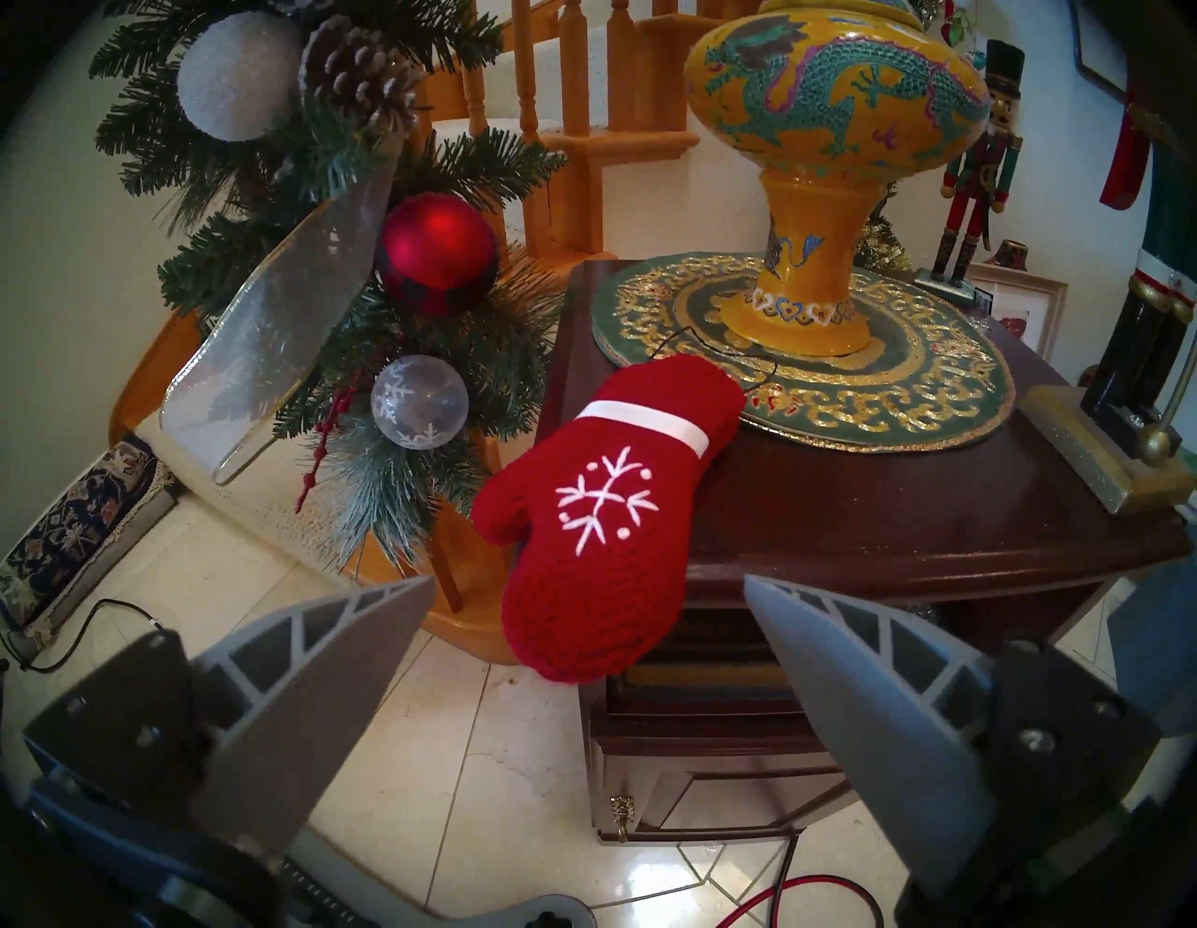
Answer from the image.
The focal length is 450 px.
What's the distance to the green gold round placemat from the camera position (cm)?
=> ~22.0 centimetres.
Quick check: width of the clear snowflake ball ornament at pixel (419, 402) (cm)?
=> ~7.4 centimetres.
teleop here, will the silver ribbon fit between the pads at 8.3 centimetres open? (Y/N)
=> Y.
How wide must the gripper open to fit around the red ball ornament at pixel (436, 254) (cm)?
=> ~7.6 centimetres.
